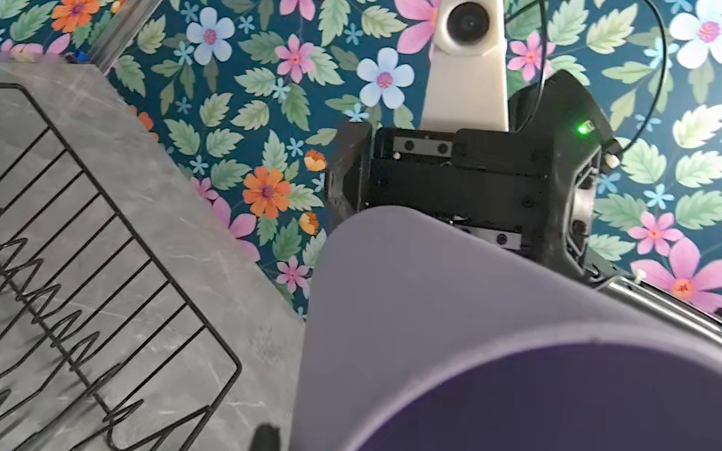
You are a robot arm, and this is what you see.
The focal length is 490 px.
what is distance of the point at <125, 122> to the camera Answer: Maybe 73.1 cm.
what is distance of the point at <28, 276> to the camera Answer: Maybe 41.8 cm.
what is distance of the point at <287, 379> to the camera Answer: Maybe 69.7 cm.
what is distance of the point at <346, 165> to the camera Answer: Maybe 24.5 cm.
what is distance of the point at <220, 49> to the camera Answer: Maybe 78.3 cm.
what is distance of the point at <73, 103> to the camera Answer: Maybe 65.2 cm.
